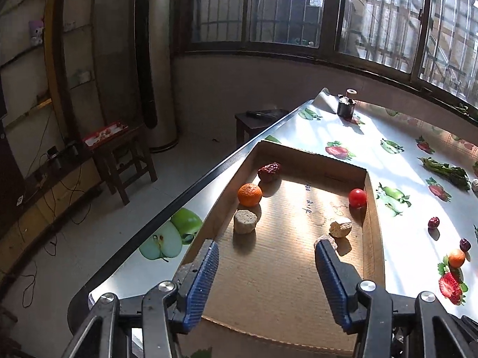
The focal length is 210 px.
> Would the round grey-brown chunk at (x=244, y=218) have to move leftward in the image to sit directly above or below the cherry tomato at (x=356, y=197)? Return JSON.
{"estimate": "no"}
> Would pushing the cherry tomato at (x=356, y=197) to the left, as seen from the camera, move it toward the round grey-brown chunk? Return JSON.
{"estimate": "yes"}
